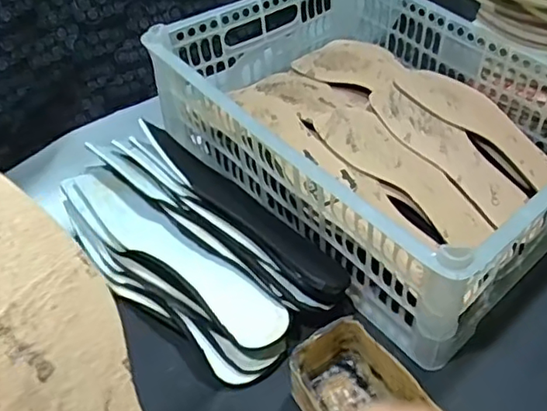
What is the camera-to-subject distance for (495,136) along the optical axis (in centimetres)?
59.5

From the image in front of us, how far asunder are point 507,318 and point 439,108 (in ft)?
0.80

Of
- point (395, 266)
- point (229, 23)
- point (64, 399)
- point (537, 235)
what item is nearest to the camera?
point (64, 399)

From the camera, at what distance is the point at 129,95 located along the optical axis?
0.83m

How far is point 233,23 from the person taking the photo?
26.67 inches

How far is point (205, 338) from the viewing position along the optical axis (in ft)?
1.69

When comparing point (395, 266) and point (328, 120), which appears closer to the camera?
point (395, 266)

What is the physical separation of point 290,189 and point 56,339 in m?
0.33

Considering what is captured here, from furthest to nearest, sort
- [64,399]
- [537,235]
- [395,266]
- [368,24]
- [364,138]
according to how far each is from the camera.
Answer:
1. [368,24]
2. [364,138]
3. [537,235]
4. [395,266]
5. [64,399]

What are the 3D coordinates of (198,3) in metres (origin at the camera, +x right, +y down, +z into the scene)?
(-0.102, -0.283, 0.802)

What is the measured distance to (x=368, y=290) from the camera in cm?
52.7

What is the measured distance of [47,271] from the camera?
234 millimetres

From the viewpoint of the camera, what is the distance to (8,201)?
0.23 metres

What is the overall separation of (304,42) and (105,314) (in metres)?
0.60

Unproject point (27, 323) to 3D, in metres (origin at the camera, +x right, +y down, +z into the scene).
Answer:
(-0.090, 0.044, 0.226)

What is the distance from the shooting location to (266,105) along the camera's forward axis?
2.112ft

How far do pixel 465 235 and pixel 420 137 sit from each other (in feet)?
0.42

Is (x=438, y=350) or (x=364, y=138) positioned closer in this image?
(x=438, y=350)

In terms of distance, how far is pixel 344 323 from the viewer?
458 mm

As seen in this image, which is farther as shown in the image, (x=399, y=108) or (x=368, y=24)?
(x=368, y=24)

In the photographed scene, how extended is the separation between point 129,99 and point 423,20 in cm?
42.7

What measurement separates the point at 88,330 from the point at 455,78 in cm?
55.6

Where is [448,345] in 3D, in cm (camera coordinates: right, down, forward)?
(15.4, 12.4, 47.8)
